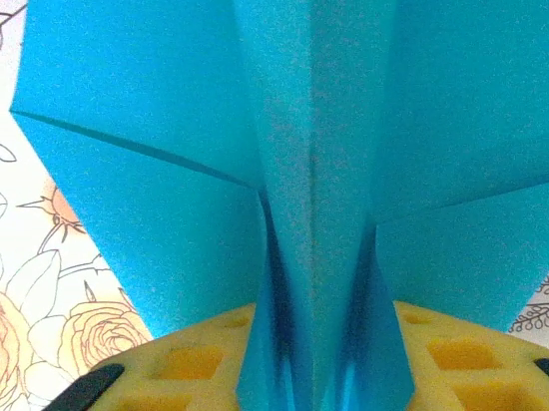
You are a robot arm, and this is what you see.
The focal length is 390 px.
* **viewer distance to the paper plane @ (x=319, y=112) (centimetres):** 7.2
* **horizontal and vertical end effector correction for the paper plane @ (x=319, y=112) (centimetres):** 0.2 to the left, then 5.1 up
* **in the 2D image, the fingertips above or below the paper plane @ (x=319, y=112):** below
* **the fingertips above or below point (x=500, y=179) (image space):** below
